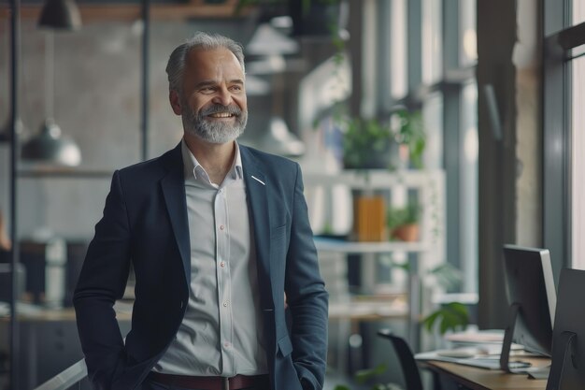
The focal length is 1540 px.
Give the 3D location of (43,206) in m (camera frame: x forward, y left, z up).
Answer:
(18.00, 2.92, -0.13)

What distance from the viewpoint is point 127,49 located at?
18.4 m

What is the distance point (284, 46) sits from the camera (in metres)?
12.5

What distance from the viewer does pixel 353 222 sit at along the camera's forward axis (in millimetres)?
10643

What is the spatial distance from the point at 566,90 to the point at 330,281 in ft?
14.3

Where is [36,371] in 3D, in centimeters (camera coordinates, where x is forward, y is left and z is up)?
(893, 149, -103)

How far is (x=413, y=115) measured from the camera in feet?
33.3

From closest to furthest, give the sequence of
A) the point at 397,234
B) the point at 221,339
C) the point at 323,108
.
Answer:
the point at 221,339, the point at 397,234, the point at 323,108

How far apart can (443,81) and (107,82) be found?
8705mm

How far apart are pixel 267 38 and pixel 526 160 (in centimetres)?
600

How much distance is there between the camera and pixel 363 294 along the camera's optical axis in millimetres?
11570

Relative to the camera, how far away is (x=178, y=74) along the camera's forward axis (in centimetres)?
387

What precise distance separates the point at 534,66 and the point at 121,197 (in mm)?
3253

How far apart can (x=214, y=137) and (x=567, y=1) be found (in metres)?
3.16

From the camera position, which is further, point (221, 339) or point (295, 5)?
point (295, 5)

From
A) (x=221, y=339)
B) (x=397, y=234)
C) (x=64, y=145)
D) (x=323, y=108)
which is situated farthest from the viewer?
(x=323, y=108)

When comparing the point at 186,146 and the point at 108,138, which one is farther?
the point at 108,138

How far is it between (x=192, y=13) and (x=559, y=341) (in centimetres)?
1296

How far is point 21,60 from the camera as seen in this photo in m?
17.4

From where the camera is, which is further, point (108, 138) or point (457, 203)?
point (108, 138)

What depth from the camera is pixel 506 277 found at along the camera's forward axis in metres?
5.87

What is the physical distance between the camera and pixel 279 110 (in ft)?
62.6

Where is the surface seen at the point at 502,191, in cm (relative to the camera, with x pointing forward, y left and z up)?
(678, -93, 2)
